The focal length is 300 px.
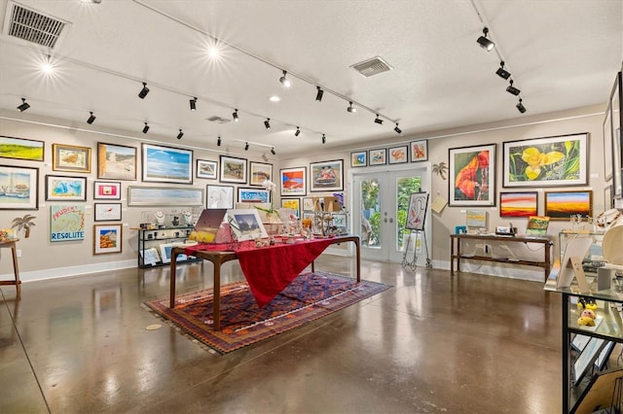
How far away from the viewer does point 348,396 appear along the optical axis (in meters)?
2.09

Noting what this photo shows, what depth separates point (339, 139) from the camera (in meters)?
7.46

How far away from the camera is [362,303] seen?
4.05m

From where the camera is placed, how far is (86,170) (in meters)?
5.98

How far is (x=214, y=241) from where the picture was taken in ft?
12.3

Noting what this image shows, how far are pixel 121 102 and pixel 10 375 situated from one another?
390 centimetres

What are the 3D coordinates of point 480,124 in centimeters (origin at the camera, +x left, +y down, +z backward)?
(-332, -162, -600)

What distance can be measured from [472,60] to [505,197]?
10.6 feet

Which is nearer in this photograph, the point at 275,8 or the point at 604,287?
the point at 604,287

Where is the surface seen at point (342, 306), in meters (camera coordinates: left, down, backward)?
(-0.39, 1.28, -3.92)

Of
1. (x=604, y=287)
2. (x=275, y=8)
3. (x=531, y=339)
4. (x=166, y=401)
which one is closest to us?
(x=604, y=287)

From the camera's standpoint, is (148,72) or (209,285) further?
(209,285)

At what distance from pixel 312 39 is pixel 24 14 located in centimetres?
247

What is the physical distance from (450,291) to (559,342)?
1824mm

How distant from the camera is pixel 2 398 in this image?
80.3 inches

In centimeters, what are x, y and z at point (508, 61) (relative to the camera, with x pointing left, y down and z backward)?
(-222, -164, -343)

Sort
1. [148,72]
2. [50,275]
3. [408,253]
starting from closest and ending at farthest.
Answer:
[148,72] < [50,275] < [408,253]

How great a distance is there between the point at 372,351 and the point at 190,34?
339 cm

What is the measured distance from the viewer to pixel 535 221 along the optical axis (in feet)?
17.3

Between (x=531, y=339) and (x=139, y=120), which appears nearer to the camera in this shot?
(x=531, y=339)

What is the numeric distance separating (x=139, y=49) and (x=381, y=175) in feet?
18.7

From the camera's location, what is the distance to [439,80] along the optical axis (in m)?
3.95

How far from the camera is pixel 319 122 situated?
6012mm
